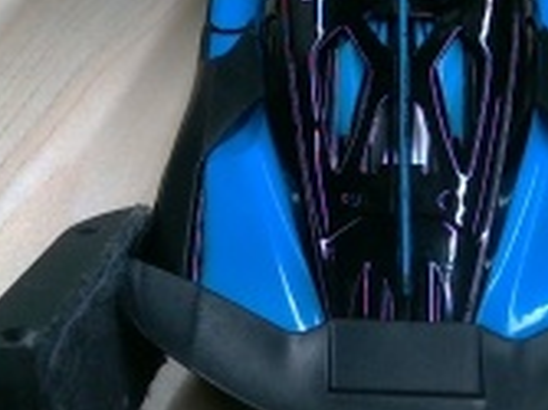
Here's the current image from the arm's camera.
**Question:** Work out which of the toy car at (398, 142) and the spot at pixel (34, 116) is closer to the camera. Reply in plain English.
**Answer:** The nearer to the camera, of the toy car at (398, 142) and the spot at pixel (34, 116), is the toy car at (398, 142).

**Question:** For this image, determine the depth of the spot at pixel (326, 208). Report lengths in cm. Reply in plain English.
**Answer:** From the viewpoint of this photo, the spot at pixel (326, 208) is 8.0 cm away.

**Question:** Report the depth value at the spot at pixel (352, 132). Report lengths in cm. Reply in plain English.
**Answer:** The spot at pixel (352, 132) appears at a camera distance of 8.3 cm.

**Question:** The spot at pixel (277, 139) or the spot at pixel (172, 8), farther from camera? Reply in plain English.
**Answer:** Between the spot at pixel (172, 8) and the spot at pixel (277, 139), the one that lies farther from the camera is the spot at pixel (172, 8).

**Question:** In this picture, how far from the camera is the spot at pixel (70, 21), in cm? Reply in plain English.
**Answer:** The spot at pixel (70, 21) appears at a camera distance of 15.2 cm.

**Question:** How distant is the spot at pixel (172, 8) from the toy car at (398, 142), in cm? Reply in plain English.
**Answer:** The direct distance between the toy car at (398, 142) and the spot at pixel (172, 8) works out to 8.6 cm.

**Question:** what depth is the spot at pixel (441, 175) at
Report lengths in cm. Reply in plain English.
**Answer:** The picture puts the spot at pixel (441, 175) at a depth of 7.9 cm.

